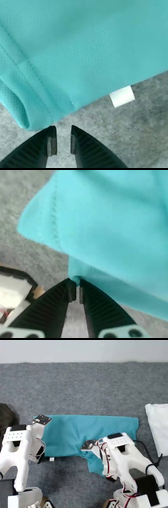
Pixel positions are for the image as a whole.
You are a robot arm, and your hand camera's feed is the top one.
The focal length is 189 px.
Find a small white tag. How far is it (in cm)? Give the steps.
Pixel: (122, 97)
Endpoints: (111, 101), (133, 92)
Size in pixels = sqrt((133 - 111)**2 + (101 - 92)**2) = 24 px
True size ~ 1.5 cm
Depth = focal length * true size / size in pixels = 189 * 1.5 / 24 = 11.8 cm
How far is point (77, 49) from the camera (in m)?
0.109
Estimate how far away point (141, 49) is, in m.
0.110
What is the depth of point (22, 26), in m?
0.099
